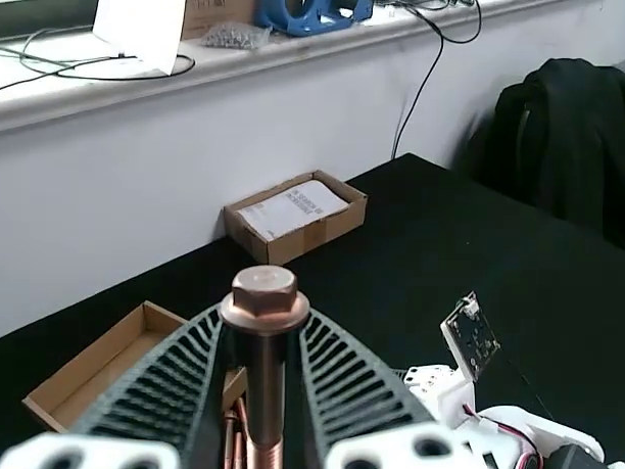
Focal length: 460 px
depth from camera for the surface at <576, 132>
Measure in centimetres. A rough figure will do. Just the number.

97

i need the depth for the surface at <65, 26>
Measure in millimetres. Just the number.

614

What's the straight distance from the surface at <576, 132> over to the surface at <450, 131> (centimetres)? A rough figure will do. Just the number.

24

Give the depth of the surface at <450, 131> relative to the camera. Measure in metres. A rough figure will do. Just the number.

1.04

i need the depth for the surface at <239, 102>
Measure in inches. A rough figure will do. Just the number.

24

